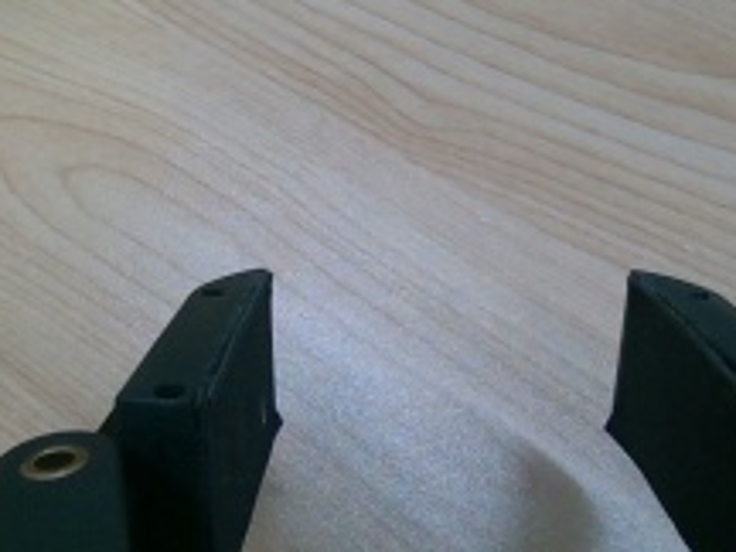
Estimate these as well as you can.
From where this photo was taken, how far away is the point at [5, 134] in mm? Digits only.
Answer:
150
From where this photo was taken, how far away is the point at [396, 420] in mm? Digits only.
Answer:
120
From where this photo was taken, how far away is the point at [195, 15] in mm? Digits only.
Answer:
177
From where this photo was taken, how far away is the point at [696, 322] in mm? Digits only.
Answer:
81
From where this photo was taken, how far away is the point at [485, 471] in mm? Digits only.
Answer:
115
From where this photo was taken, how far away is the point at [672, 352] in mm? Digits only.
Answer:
82
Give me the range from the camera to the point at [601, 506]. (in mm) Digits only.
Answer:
113
